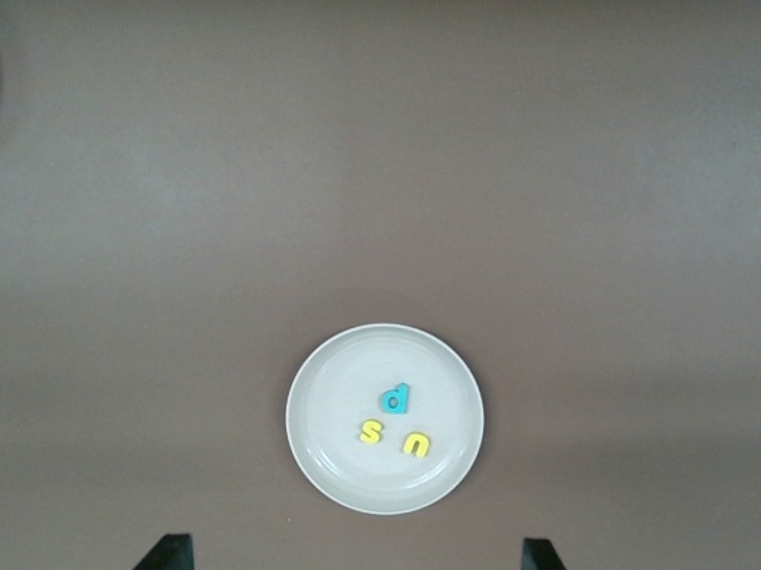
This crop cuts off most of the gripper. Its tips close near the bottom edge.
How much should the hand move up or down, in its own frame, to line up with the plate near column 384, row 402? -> The gripper's vertical error to the plate near column 384, row 402, expressed in its own frame, is 4.3 cm down.
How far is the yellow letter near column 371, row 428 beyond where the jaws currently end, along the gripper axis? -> I'd say 40.4 cm.
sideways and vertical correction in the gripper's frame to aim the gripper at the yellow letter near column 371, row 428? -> Shift 1.3 cm to the left and 7.0 cm down.
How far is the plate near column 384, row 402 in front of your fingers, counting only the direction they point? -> It's 40.5 cm.
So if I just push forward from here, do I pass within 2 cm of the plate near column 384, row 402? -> no
